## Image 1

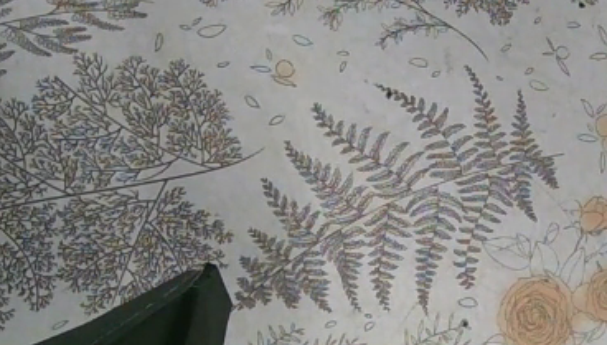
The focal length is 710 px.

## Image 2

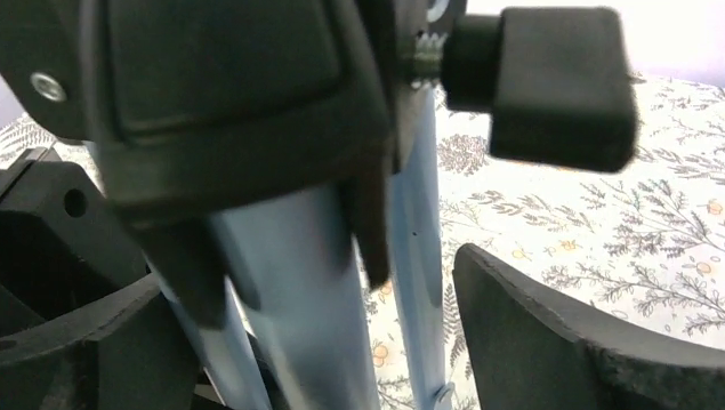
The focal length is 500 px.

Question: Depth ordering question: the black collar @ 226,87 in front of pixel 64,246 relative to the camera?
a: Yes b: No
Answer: a

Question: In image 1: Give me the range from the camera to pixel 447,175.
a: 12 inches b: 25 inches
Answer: a

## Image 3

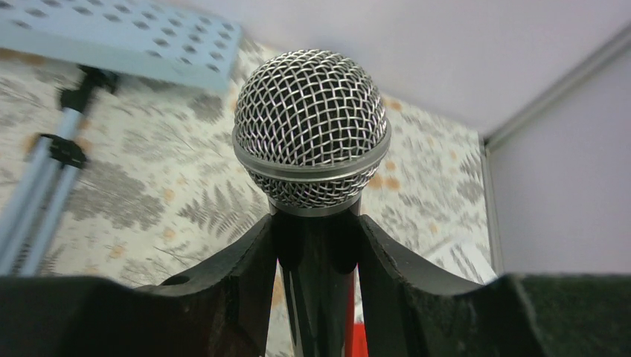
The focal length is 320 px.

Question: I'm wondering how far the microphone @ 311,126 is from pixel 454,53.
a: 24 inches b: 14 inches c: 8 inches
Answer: a

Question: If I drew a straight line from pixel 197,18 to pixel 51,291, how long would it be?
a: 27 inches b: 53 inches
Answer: a

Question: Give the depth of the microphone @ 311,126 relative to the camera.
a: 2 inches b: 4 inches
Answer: b

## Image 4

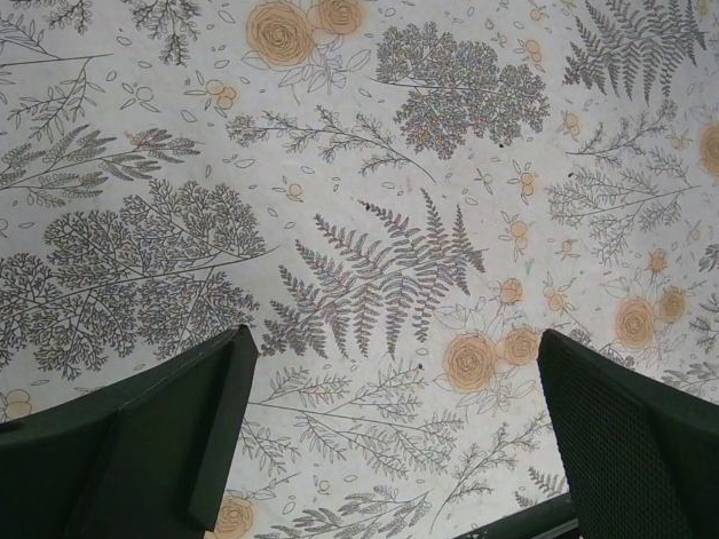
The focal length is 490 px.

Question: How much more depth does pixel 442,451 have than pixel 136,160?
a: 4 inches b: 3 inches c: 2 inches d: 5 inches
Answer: c

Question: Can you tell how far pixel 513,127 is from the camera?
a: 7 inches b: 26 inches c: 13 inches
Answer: c

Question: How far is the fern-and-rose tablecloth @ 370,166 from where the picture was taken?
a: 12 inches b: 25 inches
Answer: a

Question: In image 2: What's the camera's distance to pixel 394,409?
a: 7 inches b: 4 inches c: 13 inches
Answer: c

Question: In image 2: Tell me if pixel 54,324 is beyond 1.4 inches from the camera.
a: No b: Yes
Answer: b

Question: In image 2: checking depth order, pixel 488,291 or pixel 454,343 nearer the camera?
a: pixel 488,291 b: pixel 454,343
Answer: a

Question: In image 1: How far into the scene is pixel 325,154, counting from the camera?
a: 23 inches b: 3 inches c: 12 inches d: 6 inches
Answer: c

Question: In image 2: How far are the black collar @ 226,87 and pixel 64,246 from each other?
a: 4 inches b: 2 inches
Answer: a

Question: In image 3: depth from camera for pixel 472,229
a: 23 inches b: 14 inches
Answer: a

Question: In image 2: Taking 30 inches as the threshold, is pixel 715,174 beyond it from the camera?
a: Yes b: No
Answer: b

